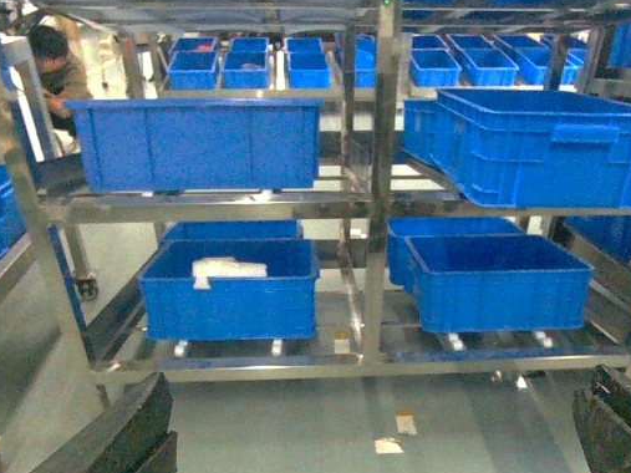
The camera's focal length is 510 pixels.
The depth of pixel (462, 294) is 1225mm.
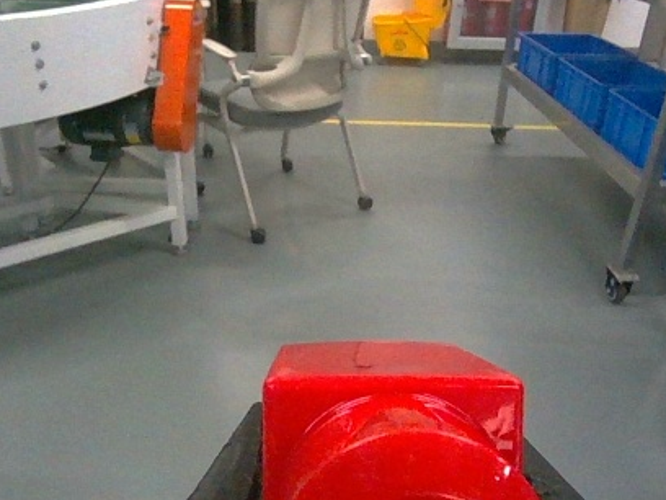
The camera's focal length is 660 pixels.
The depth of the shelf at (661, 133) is 1841mm.
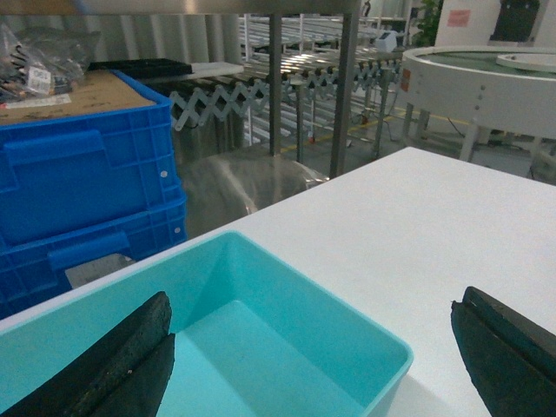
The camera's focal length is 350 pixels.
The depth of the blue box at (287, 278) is 345mm.
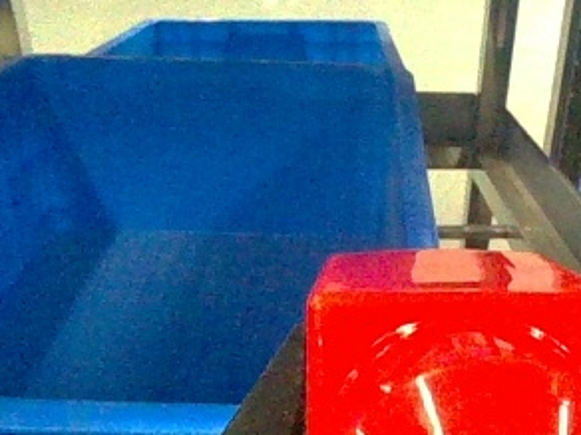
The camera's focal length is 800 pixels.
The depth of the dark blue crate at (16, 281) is 664mm.
